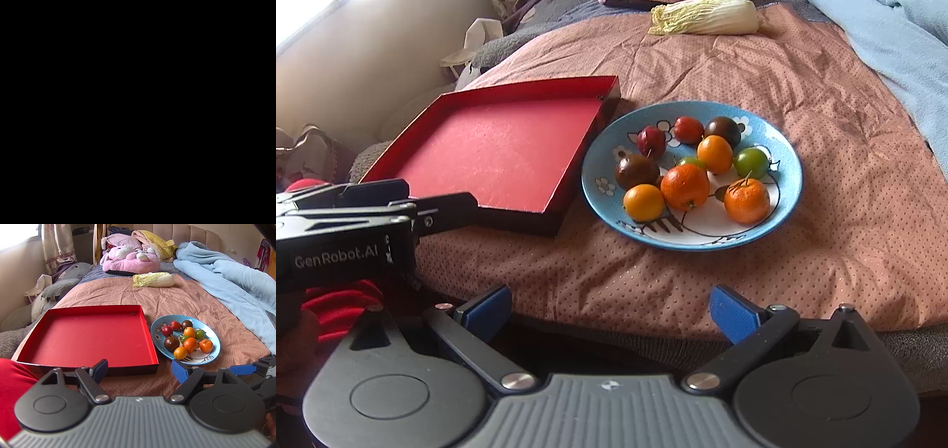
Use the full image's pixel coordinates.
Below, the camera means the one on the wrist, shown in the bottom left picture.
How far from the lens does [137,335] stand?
345 mm

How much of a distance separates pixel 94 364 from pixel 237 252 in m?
3.050

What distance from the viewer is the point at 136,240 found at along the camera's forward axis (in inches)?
46.53

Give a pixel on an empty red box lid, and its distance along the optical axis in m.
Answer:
[93, 337], 0.327 m

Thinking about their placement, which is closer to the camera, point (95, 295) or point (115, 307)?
point (115, 307)

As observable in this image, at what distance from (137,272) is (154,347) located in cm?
53.3

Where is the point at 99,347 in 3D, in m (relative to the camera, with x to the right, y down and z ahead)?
(-0.100, 0.042, 0.304)

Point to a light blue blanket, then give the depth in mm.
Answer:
(233, 276), 510 mm

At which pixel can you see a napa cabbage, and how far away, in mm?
(153, 279), 583 mm

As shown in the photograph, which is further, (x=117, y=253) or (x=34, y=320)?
(x=34, y=320)

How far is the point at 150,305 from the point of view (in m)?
0.479

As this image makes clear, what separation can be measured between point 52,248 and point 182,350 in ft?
5.617

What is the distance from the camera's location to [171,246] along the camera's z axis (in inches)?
44.43

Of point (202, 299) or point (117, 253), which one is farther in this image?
point (117, 253)

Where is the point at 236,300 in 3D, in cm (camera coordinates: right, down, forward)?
(44.3, -13.9, 45.4)

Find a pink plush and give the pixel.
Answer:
(131,261)

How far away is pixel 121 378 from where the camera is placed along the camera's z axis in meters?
0.243

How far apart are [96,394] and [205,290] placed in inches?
28.05

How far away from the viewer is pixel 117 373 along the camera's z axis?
233 mm

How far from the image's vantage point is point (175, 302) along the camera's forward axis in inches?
19.62

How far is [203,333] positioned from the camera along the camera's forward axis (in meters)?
0.342

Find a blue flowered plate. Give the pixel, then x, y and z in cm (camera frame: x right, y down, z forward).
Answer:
(214,334), at (22.2, 1.3, 33.9)
